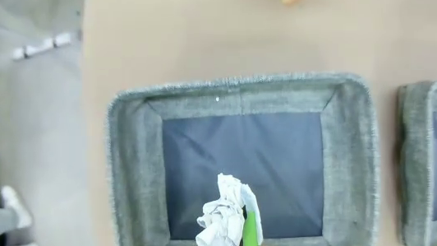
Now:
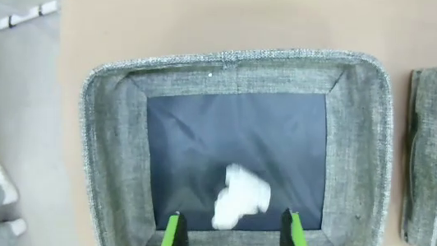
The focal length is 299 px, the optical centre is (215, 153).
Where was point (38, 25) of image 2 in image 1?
[52, 56]
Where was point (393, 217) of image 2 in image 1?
[389, 222]
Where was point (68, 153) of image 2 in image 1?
[90, 170]
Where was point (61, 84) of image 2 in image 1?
[84, 108]
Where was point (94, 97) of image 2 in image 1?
[117, 118]
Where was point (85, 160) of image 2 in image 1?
[109, 172]
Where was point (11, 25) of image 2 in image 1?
[26, 56]
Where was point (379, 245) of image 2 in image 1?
[374, 244]
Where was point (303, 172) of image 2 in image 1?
[303, 183]
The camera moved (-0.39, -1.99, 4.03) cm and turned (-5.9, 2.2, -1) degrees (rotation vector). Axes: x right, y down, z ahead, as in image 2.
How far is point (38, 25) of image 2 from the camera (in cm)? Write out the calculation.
Match in image 1: (52, 56)
Lens distortion: too large to triangulate
Estimated depth ≈ 124.7 cm
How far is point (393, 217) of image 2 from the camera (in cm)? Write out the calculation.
Match in image 1: (389, 222)
Lens distortion: too large to triangulate
Estimated depth ≈ 33.1 cm
